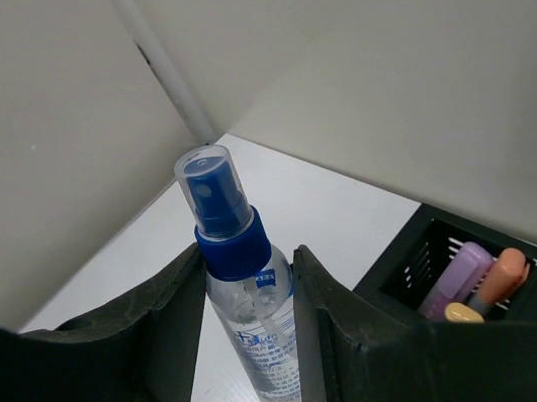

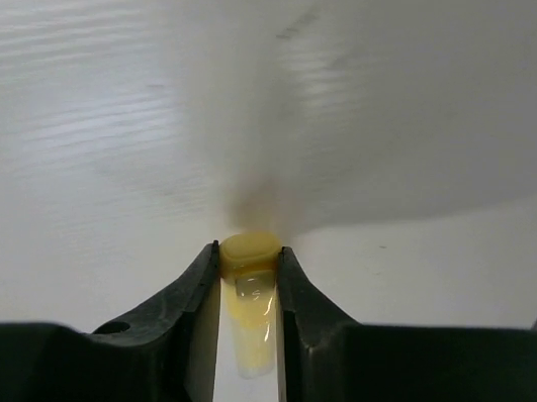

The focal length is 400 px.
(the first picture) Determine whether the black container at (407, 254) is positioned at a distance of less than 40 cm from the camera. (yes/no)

yes

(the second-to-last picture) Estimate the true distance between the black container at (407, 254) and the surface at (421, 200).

19.7 cm

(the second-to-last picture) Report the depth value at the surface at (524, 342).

3.3 cm

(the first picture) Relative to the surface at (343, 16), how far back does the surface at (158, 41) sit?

27.3 cm

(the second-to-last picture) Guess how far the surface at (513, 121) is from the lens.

31.5 cm

